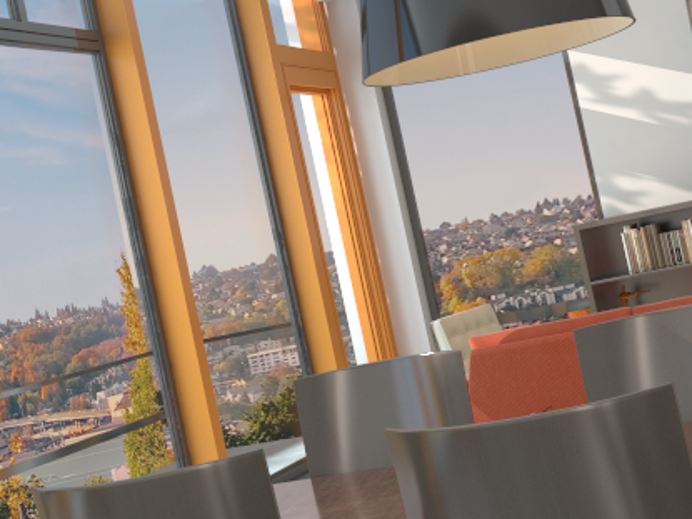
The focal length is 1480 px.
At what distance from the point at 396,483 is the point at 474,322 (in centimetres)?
490

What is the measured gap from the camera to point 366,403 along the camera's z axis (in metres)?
3.99

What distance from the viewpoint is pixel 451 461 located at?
90.7 inches

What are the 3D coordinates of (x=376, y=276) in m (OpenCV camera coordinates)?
(0.22, 0.12, 10.79)

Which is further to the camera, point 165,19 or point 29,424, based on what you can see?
point 165,19

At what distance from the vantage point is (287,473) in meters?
9.06

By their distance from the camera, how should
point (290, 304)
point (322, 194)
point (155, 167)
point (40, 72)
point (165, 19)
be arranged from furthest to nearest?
point (322, 194) > point (290, 304) > point (165, 19) > point (155, 167) > point (40, 72)

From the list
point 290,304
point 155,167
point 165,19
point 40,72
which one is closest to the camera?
point 40,72

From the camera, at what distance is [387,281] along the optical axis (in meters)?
10.9

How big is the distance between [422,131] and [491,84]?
0.61 meters

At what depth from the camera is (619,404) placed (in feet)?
7.36

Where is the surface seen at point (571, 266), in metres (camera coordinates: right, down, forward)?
(1.60, 0.05, 10.68)

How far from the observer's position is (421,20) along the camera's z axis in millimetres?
2829

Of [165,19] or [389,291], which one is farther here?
[389,291]

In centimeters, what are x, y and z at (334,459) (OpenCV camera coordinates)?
(-3, 53, 396)

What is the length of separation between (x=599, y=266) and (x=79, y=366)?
4392 mm

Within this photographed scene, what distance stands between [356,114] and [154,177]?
3.29 m

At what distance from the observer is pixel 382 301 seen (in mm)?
10813

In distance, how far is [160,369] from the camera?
7885 mm

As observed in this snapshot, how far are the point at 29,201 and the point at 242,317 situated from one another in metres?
2.26

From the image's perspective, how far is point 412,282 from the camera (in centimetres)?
1087

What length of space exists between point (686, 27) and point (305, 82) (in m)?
2.63
